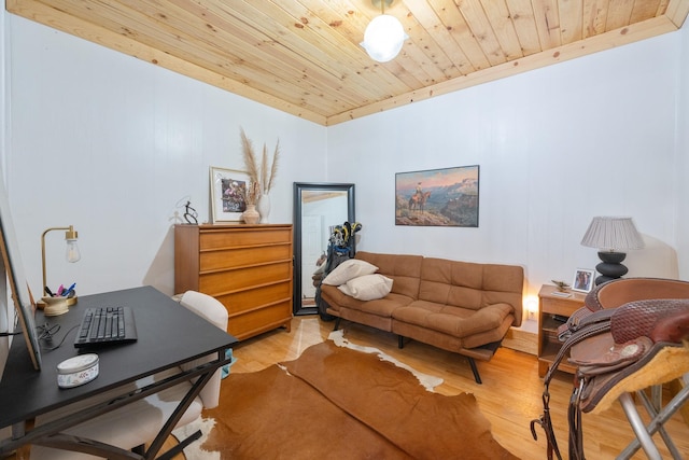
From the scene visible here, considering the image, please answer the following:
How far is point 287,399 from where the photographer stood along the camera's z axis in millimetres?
1947

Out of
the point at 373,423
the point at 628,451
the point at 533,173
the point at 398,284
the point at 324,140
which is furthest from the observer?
the point at 324,140

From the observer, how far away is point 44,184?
1.98 metres

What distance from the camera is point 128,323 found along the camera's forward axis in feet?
4.12

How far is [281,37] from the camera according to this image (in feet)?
7.46

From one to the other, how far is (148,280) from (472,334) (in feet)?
9.17

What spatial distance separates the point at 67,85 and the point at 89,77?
0.17m

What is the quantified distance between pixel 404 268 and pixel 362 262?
487 mm

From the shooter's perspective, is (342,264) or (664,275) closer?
(664,275)

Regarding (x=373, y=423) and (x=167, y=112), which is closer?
(x=373, y=423)

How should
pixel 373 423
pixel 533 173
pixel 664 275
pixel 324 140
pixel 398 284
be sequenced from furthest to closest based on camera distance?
pixel 324 140, pixel 398 284, pixel 533 173, pixel 664 275, pixel 373 423

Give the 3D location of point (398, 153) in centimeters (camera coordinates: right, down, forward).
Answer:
(67, -94, 342)

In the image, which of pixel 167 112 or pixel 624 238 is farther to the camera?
pixel 167 112

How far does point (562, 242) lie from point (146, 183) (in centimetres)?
370

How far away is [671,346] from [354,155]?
3574 millimetres

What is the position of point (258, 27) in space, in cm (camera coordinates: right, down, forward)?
(-66, -157, 215)

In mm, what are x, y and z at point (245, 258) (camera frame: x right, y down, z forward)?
(-947, 269, 2666)

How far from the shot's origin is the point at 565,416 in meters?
1.83

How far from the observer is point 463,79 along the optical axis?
2.90 metres

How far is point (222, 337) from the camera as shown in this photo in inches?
45.6

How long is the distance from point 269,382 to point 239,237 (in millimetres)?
1274

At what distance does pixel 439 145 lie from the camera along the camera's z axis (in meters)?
3.10

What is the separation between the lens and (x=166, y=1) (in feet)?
6.19
